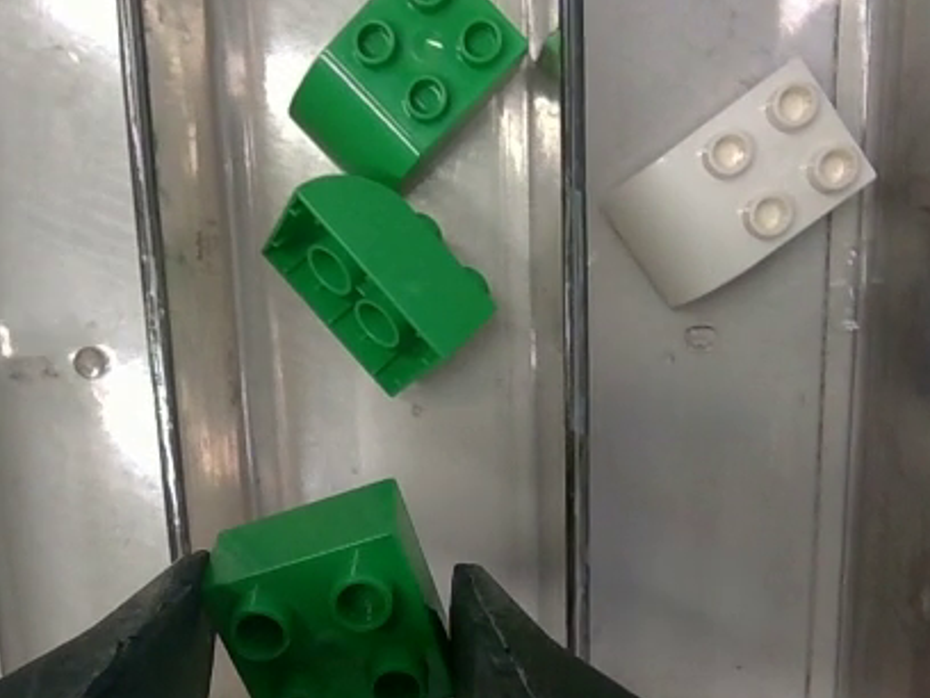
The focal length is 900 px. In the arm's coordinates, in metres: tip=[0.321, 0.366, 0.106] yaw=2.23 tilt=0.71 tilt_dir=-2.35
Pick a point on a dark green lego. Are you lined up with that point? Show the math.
Dark green lego: pixel (324, 605)
Going straight down, the gripper lands at: (332, 580)
Gap right in the picture ≈ 0.001 m
Gap up in the picture ≈ 0.000 m
Picture right, in the arm's axes = (cos(yaw), sin(yaw)) = (cos(2.23), sin(2.23)) = (-0.612, 0.790)
Picture up, in the arm's axes = (-sin(yaw), cos(yaw)) = (-0.790, -0.612)
Move = gap right · picture right + gap up · picture up = 0.001 · (-0.612, 0.790) + 0.000 · (-0.790, -0.612) = (-0.001, 0.001) m
Goal = tip + move = (0.321, 0.366) + (-0.001, 0.001) = (0.320, 0.367) m
Distance to move = √((-0.001)² + 0.001²) = 0.001 m
Lined up (within 0.02 m)? 0.001 < 0.02, so yes
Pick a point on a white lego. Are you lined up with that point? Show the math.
White lego: pixel (773, 160)
Going straight down, the gripper lands at: (332, 580)
Gap right in the picture ≈ 0.087 m
Gap up in the picture ≈ 0.076 m
Picture right, in the arm's axes = (cos(yaw), sin(yaw)) = (cos(2.23), sin(2.23)) = (-0.612, 0.790)
Picture up, in the arm's axes = (-sin(yaw), cos(yaw)) = (-0.790, -0.612)
Move = gap right · picture right + gap up · picture up = 0.087 · (-0.612, 0.790) + 0.076 · (-0.790, -0.612) = (-0.113, 0.022) m
Goal = tip + move = (0.321, 0.366) + (-0.113, 0.022) = (0.208, 0.388) m
Distance to move = √((-0.113)² + 0.022²) = 0.115 m
Lined up (within 0.02 m)? 0.115 ≥ 0.02, so no
